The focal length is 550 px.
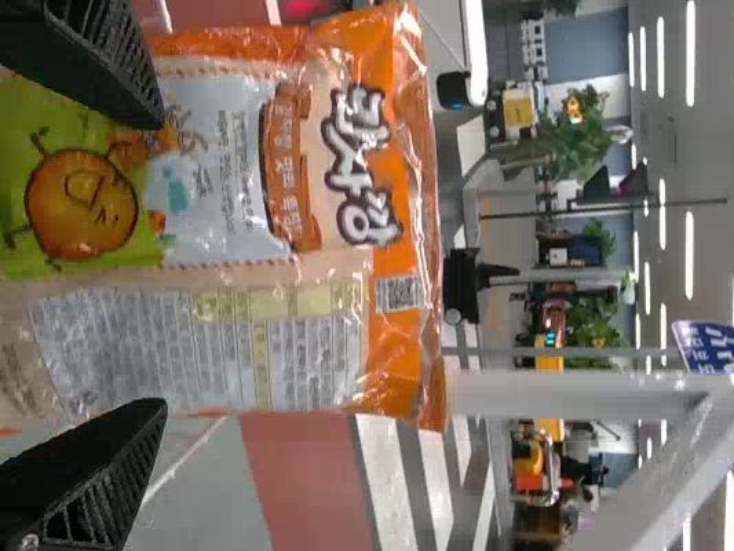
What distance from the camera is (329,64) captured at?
0.19 metres

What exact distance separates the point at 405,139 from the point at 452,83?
2969 mm

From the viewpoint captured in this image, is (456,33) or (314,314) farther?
(456,33)

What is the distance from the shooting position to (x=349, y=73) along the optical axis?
7.54 inches

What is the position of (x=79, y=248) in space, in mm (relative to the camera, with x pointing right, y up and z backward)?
(-91, 9, -174)

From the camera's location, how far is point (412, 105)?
0.671 feet

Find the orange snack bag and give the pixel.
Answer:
(223,168)

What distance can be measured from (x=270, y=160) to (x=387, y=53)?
6.2 centimetres

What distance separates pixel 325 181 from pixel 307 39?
52 millimetres

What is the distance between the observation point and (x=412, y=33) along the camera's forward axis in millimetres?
205

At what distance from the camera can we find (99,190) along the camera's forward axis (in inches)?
6.74

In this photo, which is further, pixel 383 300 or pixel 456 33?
pixel 456 33

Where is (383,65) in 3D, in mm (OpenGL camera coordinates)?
(6, 77, -197)

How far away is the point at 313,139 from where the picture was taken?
0.18m

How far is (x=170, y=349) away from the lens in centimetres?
18.8

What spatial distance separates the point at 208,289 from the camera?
184 millimetres

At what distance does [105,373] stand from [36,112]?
8.8cm

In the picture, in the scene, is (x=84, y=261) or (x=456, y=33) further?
(x=456, y=33)
